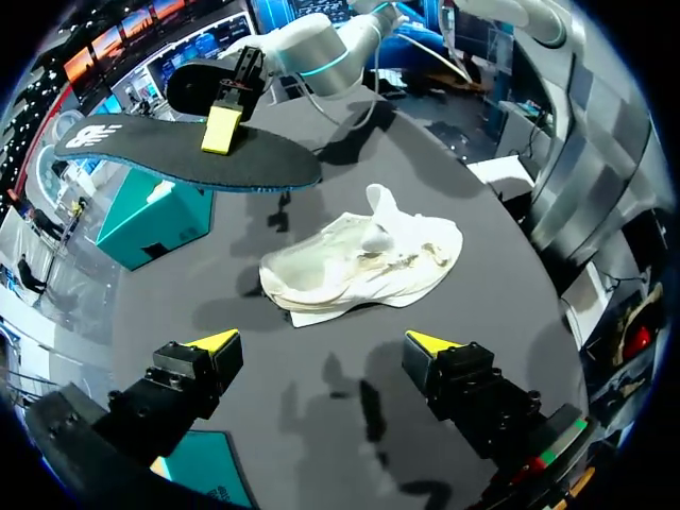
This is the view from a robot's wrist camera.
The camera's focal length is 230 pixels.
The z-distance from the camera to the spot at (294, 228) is 16.0 in.
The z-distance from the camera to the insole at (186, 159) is 4.7 in.
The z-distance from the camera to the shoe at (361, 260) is 9.3 in.
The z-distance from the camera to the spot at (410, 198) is 15.9 in.
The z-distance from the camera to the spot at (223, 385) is 3.0 in.
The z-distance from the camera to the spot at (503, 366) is 9.1 in.
